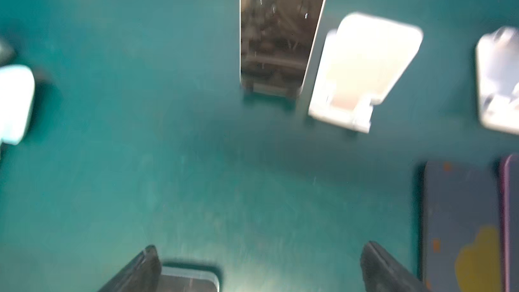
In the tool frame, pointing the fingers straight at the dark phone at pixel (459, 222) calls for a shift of 21.4 cm right and 9.1 cm down.
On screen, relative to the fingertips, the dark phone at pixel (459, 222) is higher.
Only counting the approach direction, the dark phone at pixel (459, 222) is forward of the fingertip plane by 9.8 cm.
